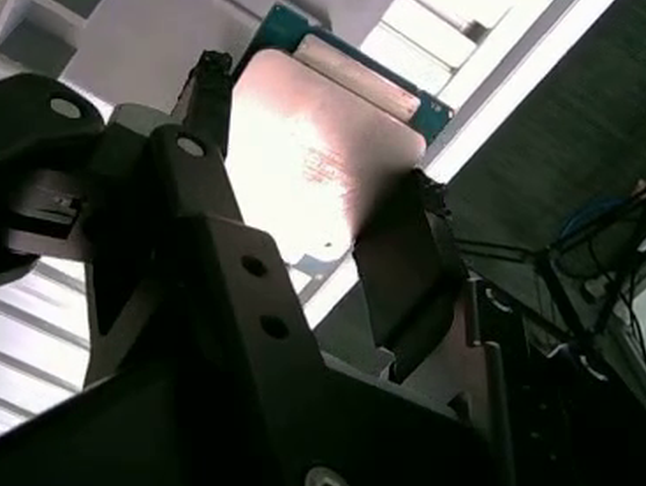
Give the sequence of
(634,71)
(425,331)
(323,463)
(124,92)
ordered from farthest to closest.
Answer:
(634,71) > (124,92) > (425,331) > (323,463)

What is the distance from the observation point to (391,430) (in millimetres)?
83

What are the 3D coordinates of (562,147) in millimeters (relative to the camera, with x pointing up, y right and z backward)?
(178, 437, -1317)

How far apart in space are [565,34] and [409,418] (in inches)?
11.10

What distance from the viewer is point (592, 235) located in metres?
1.303

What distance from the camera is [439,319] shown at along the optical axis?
126mm

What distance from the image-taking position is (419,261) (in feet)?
0.450

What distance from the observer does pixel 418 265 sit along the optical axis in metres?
0.137

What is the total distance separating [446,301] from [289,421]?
64mm

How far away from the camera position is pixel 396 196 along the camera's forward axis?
0.499ft

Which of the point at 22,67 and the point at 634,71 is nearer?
the point at 22,67

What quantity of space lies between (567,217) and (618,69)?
1.005 feet

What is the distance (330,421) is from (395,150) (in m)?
0.085

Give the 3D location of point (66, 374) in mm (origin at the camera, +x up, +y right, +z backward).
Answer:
(-83, -163, -436)

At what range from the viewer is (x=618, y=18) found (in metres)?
1.177

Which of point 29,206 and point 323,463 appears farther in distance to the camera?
point 29,206

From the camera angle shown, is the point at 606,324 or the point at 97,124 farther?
the point at 606,324

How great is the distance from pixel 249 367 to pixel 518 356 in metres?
0.050

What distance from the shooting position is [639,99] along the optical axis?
1266 millimetres

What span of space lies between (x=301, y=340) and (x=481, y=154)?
128.2 centimetres

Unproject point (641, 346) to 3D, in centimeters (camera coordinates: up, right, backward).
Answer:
(-15.5, 48.3, -111.9)

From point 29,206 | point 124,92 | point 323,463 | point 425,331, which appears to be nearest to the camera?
point 323,463

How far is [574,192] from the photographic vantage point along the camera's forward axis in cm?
137.4
